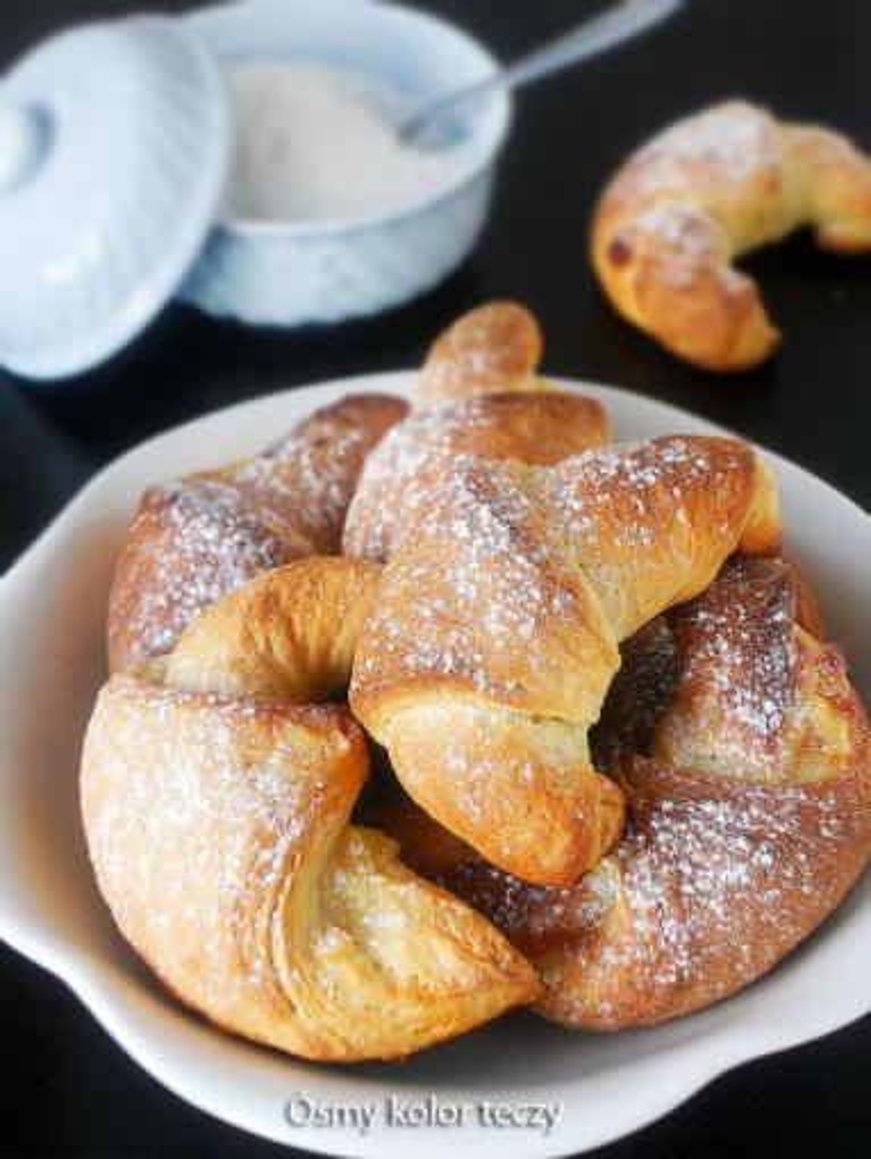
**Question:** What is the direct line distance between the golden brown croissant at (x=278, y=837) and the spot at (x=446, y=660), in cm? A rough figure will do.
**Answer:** 5

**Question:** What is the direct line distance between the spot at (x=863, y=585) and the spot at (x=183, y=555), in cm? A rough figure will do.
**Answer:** 16

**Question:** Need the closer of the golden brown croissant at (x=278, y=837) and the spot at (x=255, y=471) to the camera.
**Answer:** golden brown croissant at (x=278, y=837)

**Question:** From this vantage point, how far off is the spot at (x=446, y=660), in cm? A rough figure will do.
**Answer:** 44

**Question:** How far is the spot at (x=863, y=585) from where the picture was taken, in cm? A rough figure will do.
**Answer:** 52

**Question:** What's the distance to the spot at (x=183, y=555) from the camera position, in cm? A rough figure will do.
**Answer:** 50

